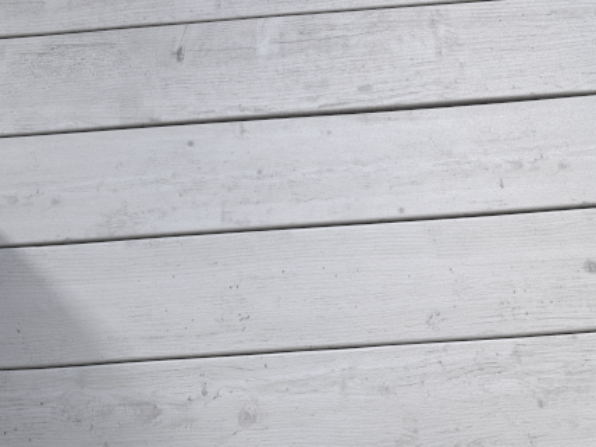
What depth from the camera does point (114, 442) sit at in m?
1.45

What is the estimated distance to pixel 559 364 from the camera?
4.99 ft

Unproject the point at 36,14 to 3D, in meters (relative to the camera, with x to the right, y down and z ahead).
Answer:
(-0.38, -0.30, 1.77)

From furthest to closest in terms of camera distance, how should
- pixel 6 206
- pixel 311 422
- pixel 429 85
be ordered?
pixel 429 85 > pixel 6 206 > pixel 311 422

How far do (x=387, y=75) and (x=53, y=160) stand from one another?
475 mm

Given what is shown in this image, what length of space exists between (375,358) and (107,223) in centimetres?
39

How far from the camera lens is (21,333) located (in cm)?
152

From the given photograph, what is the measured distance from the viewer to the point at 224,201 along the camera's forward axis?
162 cm

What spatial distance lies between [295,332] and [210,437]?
0.17 m

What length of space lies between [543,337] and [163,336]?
1.51ft

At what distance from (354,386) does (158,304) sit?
0.26 m

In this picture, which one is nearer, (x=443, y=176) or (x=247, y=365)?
(x=247, y=365)

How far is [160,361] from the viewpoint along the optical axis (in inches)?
59.2

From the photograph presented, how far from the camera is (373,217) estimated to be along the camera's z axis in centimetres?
161

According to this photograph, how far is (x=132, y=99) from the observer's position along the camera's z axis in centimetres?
170

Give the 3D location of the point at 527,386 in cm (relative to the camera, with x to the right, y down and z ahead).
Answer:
(27, 19, 150)

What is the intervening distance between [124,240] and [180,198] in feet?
0.31

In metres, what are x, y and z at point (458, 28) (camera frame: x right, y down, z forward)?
(0.22, -0.27, 1.77)

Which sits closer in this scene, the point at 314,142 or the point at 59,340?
the point at 59,340

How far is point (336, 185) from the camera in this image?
1.64m

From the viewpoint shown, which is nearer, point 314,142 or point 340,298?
point 340,298

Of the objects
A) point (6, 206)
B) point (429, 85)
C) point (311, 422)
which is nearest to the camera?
point (311, 422)

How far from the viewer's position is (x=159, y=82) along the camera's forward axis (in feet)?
5.61
